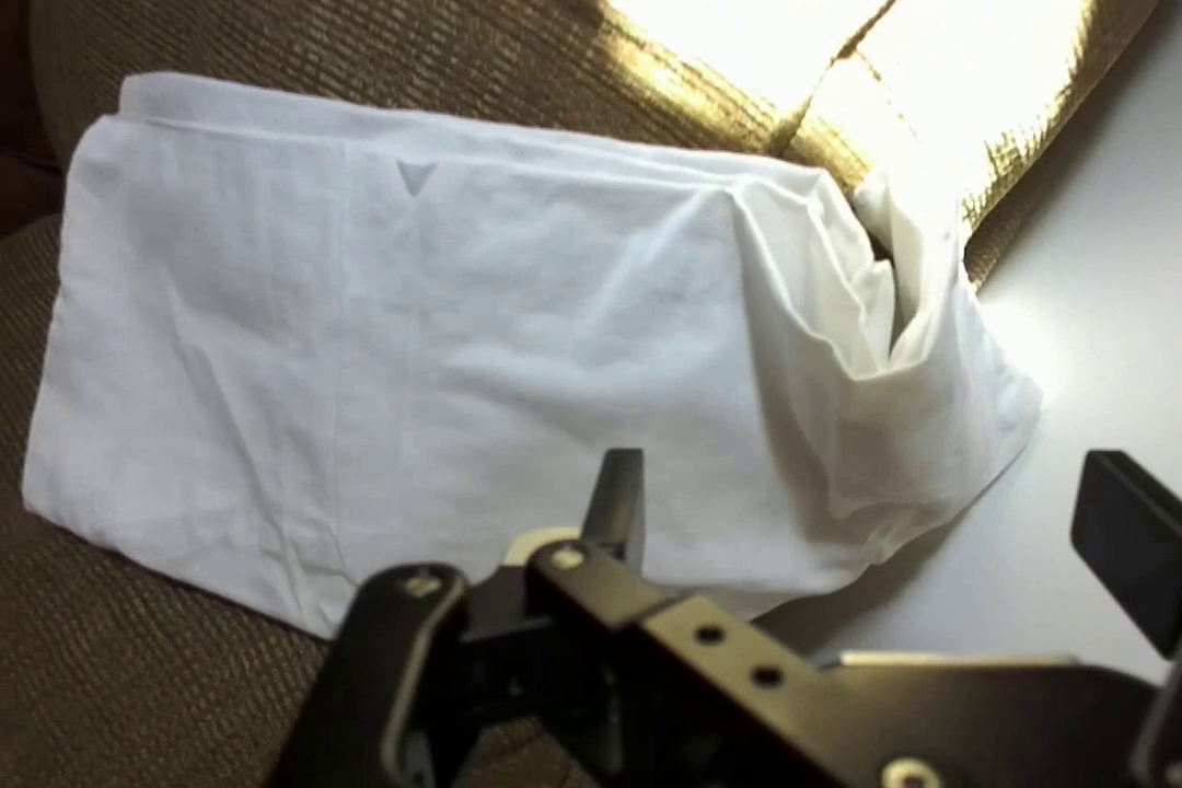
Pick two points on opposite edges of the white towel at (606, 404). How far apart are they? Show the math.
Real size ≈ 40.2 cm
Opposite edges: (49, 329), (1013, 460)
Size in pixels = √((1013 - 49)² + (460 - 329)²) = 973 px
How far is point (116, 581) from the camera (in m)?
0.298
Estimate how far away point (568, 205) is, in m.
0.244
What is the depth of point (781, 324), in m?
0.264
